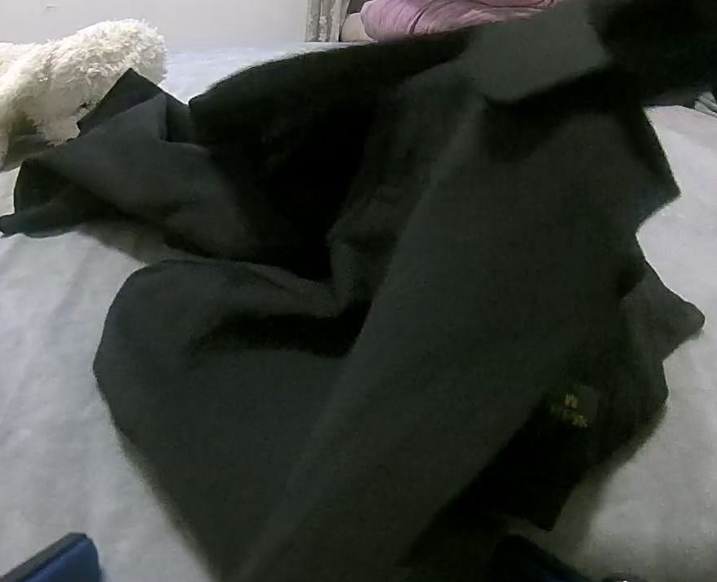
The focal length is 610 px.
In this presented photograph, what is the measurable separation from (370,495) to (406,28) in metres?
1.137

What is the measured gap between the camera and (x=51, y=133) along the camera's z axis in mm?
440

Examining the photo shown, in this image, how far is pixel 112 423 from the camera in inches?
6.78

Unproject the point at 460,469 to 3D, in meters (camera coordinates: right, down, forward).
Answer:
(0.018, 0.030, 0.101)

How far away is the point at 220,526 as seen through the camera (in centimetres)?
13.2

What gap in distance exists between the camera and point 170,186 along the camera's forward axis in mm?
261

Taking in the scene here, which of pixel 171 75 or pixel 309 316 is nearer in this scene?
pixel 309 316

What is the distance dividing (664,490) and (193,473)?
0.446 ft

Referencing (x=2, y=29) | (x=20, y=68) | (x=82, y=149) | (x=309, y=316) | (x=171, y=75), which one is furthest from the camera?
(x=2, y=29)

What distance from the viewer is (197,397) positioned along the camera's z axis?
0.521ft

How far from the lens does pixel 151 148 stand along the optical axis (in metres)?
0.274

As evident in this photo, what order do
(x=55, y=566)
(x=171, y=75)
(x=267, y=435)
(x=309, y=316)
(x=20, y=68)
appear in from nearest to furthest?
(x=55, y=566)
(x=267, y=435)
(x=309, y=316)
(x=20, y=68)
(x=171, y=75)

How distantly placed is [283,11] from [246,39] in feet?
0.606

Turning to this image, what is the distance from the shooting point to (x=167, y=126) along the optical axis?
308 millimetres

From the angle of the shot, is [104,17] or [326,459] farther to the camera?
[104,17]

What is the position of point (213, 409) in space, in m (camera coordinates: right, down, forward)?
(-0.038, 0.031, 0.155)

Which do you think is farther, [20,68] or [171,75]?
[171,75]

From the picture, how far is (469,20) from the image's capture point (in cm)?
91.5

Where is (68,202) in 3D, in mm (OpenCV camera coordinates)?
(-154, -52, 300)

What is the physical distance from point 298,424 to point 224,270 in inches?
3.14

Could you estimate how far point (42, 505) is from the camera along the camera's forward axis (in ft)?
0.460

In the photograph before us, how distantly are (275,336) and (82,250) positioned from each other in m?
0.155

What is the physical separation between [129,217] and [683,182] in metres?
0.464
